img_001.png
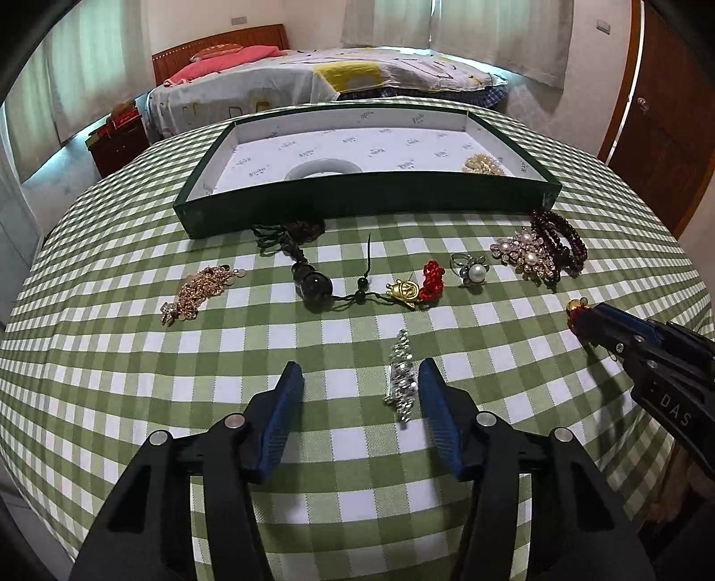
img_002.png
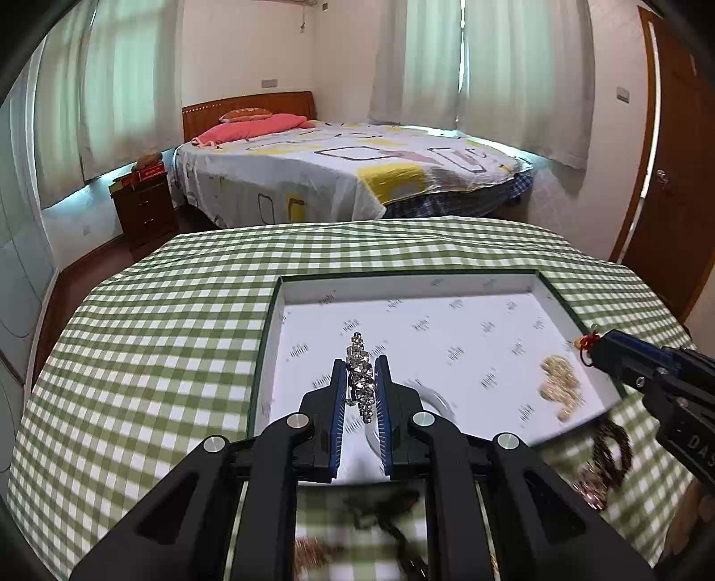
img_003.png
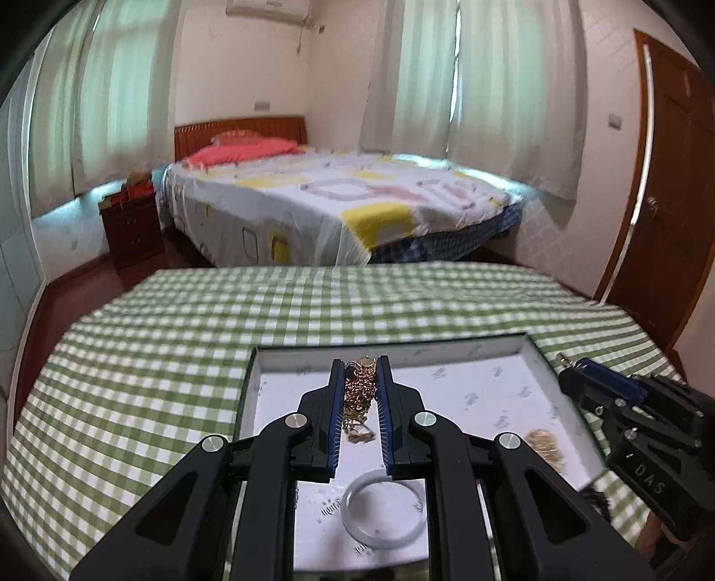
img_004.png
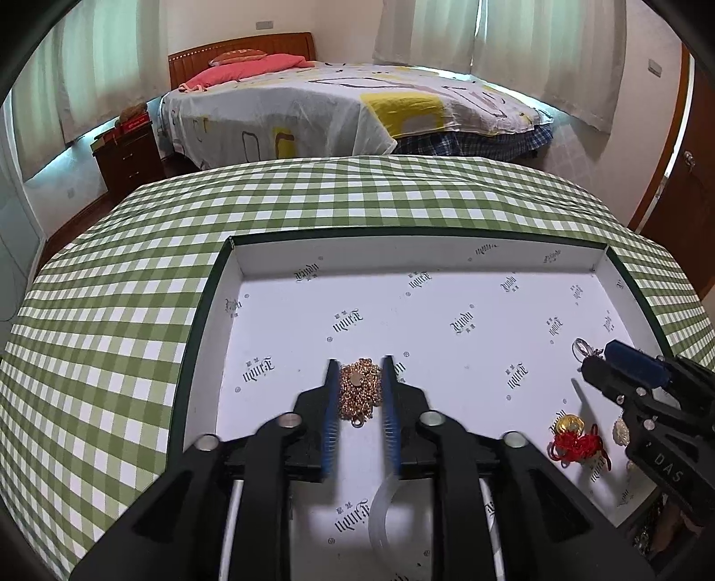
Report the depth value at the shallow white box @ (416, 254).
18.2 cm

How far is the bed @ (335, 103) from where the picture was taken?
38.1 cm

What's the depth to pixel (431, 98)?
42.9 cm

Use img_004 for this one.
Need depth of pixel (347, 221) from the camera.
23.1 cm

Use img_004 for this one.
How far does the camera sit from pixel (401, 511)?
9.6 cm

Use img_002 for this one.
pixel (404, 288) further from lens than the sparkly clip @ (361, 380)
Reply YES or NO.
YES

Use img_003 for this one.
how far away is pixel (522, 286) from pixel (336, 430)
57.1 cm

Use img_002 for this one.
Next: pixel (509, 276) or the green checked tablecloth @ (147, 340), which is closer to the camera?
the green checked tablecloth @ (147, 340)

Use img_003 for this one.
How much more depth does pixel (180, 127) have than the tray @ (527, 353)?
122.9 cm

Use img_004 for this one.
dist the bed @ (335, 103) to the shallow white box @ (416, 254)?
37.2 cm

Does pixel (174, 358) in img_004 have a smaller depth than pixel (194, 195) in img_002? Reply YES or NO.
YES

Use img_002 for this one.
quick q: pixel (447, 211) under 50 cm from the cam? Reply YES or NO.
NO

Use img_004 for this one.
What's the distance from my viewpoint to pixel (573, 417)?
11.7 cm

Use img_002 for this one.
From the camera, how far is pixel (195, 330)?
26.8 cm

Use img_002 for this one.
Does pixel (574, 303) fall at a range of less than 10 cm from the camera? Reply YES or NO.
NO

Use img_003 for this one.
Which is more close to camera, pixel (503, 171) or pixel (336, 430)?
pixel (336, 430)

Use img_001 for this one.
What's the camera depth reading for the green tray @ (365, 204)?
19.0 cm

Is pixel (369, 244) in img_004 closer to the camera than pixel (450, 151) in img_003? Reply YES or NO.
YES

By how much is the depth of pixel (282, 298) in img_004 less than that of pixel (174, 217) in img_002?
147.5 cm

